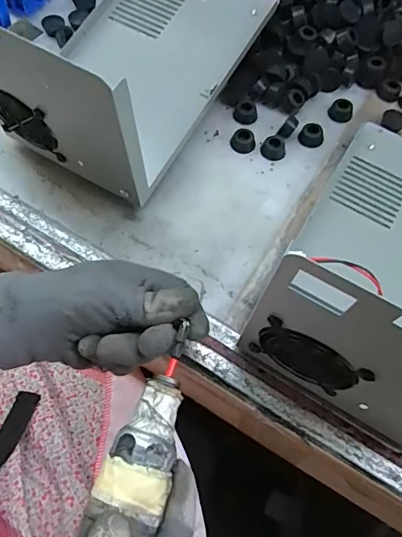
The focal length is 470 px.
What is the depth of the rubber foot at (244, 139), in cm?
45.8
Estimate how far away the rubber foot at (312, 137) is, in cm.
46.5
